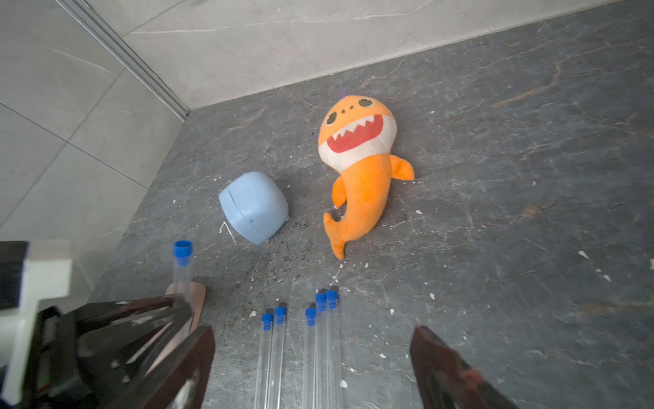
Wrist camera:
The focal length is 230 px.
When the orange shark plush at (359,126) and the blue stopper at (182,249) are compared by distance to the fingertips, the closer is the blue stopper.
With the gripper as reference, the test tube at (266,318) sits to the left.
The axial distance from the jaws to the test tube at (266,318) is 16.5cm.
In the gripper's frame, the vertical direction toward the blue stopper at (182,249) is down.
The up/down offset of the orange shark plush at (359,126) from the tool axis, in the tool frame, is 3.6cm up.
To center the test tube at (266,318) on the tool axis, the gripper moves 7.2cm left and 19.8cm down.
